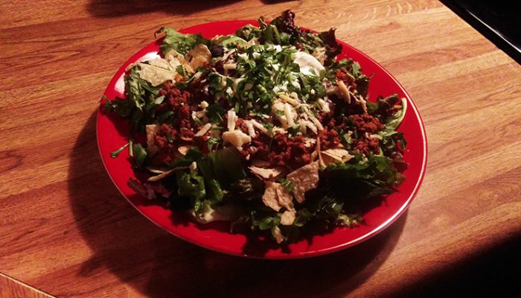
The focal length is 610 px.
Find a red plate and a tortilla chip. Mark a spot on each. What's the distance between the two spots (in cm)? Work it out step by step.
Red plate: at (219, 231), depth ≈ 49.4 cm
Tortilla chip: at (304, 180), depth ≈ 51.7 cm
Offset across the image ≈ 8.0 cm
Depth offset = 51.7 - 49.4 = 2.3 cm
Distance = √(offset across the image² + depth offset²) = √(8.0² + 2.3²) = 8.3 cm
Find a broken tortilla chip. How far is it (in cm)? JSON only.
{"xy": [266, 172], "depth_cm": 52.2}
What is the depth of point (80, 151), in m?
0.578
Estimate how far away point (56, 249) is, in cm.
50.9
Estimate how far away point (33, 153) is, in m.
0.571
